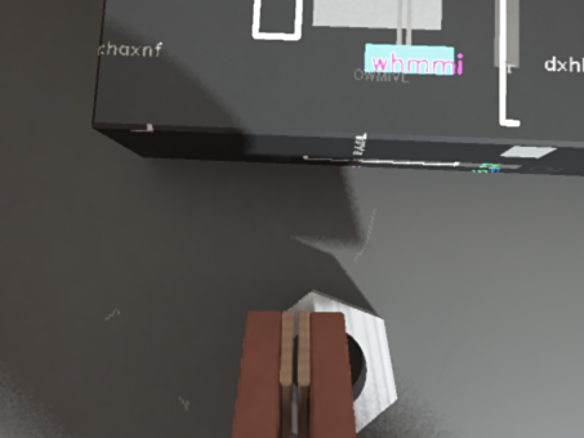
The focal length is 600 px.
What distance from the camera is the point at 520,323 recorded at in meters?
0.13

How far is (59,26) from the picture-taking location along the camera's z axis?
0.14 metres

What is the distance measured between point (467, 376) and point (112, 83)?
3.62 inches

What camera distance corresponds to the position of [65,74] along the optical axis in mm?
139

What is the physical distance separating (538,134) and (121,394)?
9.9 cm

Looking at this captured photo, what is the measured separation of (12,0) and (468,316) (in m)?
0.13

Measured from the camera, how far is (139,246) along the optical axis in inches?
5.29

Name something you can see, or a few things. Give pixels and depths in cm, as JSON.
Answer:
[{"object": "box", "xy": [418, 22], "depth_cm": 10.3}]

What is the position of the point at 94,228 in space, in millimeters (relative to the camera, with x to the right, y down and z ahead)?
(-44, 2, 135)

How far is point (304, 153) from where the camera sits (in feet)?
0.39

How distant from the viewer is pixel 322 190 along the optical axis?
0.436ft

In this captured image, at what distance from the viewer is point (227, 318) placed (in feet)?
0.43

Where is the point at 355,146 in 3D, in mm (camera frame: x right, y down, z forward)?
(12, -13, 110)

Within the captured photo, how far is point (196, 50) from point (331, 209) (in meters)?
0.05

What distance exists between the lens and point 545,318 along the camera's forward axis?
128 mm
